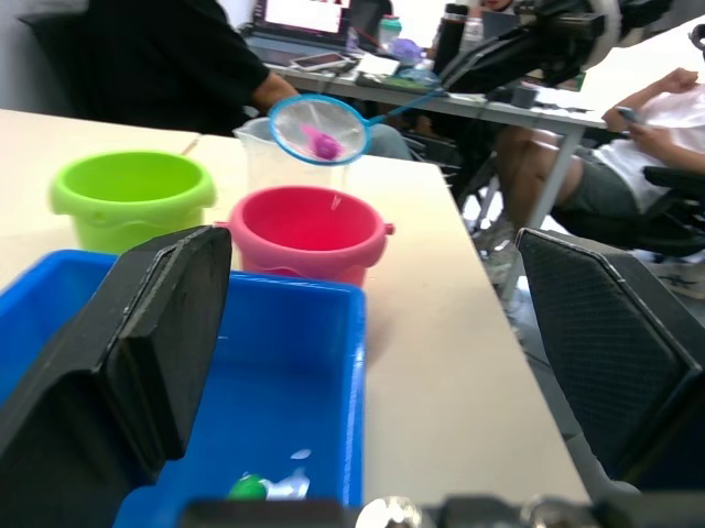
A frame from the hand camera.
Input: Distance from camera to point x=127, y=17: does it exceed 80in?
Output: No.
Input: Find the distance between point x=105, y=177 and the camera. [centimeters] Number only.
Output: 36.4
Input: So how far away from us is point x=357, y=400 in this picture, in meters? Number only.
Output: 0.205
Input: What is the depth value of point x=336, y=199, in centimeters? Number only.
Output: 34.8
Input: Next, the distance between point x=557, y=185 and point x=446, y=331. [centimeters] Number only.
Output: 106.9
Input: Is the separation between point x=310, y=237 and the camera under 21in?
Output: Yes.
